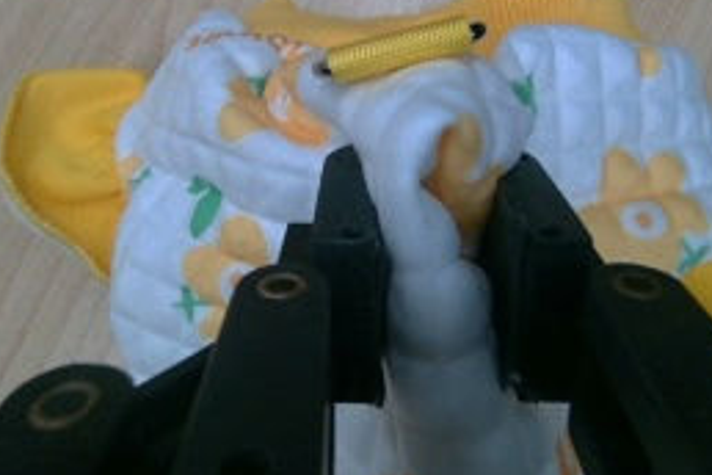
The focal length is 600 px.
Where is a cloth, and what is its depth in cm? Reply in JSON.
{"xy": [586, 95], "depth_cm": 12.9}
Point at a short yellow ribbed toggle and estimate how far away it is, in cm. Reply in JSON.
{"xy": [371, 56], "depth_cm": 9.4}
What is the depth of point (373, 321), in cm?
8.0
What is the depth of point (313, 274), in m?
0.073
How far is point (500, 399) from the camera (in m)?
0.086
